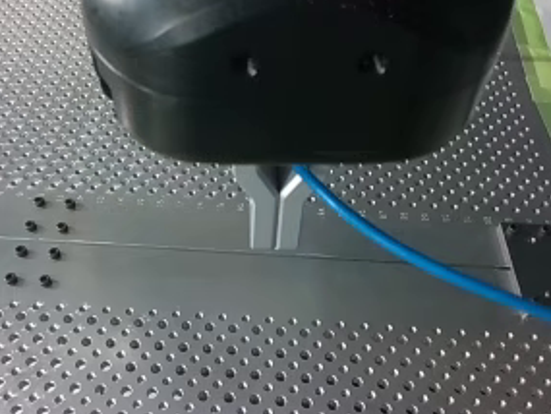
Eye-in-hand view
<question>Checking: how far is the spot at pixel (26, 28) from my camera right now? (in cm)</question>
<answer>74.8 centimetres from the camera.</answer>
<question>Which one is farther, camera-wise: the spot at pixel (316, 291) or the spot at pixel (325, 180)?</question>
<answer>The spot at pixel (325, 180), it's more distant.</answer>
<question>Guess how far the spot at pixel (58, 287) is from the lens. (in cm)</question>
<answer>Approximately 50.2 centimetres.</answer>
<question>What's the camera's distance to the spot at pixel (101, 202)? (in cm)</question>
<answer>Somewhere near 56.8 centimetres.</answer>
